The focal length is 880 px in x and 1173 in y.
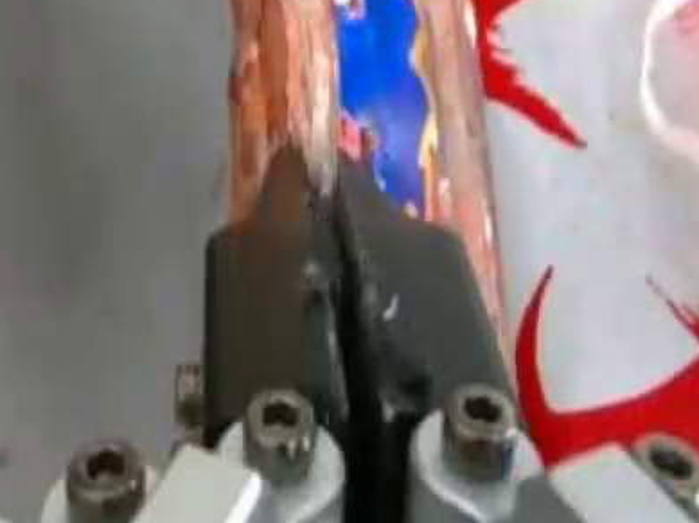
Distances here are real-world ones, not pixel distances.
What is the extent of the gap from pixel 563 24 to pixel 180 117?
9.83 inches

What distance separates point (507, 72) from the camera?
1.517ft

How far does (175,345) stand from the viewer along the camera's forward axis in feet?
0.773

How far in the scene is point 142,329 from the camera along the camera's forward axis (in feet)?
0.737

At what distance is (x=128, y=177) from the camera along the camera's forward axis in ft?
0.758

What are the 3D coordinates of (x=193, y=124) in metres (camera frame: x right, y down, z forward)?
(-0.049, -0.032, 0.265)

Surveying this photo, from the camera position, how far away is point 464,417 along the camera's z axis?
0.329 ft

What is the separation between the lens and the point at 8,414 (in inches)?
7.04

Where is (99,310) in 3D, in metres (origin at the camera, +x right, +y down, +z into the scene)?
(-0.062, 0.009, 0.211)

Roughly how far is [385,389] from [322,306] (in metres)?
0.013

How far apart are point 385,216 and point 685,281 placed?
0.953 feet

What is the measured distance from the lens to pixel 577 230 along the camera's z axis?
1.383 ft

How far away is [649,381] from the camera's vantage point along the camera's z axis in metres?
0.402

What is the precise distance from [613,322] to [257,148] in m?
0.304

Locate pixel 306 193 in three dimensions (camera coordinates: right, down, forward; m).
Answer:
(-0.007, -0.008, 0.132)

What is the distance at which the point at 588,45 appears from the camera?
1.426 feet
